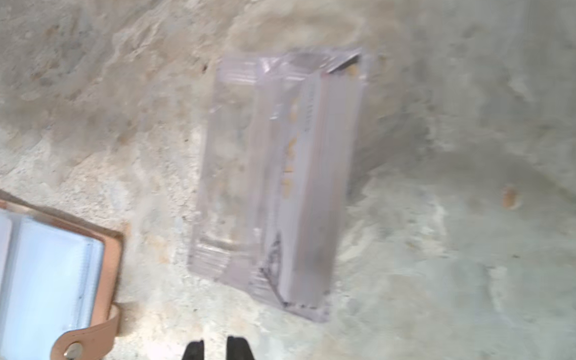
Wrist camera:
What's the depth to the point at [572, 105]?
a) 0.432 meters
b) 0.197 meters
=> b
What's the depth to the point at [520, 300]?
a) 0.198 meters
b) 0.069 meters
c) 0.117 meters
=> a
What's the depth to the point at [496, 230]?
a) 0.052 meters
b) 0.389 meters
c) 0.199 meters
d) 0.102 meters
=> c
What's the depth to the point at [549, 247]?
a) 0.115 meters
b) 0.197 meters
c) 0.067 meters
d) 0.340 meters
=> b
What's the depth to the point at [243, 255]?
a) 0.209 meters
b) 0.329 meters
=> a
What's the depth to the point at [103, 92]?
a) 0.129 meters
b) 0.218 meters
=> b
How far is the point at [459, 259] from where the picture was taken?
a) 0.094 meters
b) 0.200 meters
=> b
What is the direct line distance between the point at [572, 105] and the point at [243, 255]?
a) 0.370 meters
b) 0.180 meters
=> b
